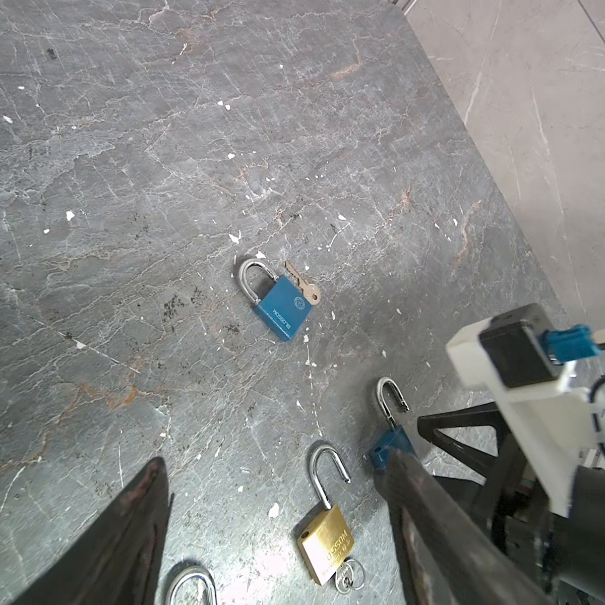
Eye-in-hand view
Q1. If this picture were rotated 90 degrees clockwise, which of the key seen at x=310, y=291 or the silver shackle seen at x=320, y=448 would be further left?
A1. The silver shackle.

Q2. With scissors working up from the picture's bottom, which of the blue padlock seen at x=284, y=309 or the silver shackle do they reach first?
A2. The silver shackle.

